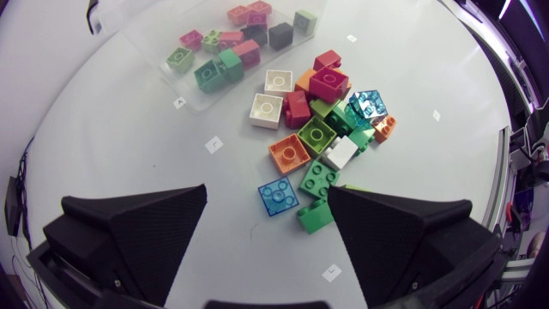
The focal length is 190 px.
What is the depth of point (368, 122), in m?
0.190
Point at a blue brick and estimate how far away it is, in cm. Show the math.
Pixel: (279, 196)
Edge pixels: (263, 202), (293, 190)
Size in pixels = sqrt((293 - 263)^2 + (202 - 190)^2) = 32 px
Real size ≈ 3.1 cm
Depth = focal length * real size / size in pixels = 190 * 3.1 / 32 = 18.4 cm
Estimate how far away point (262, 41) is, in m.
0.207
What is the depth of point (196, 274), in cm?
17.0
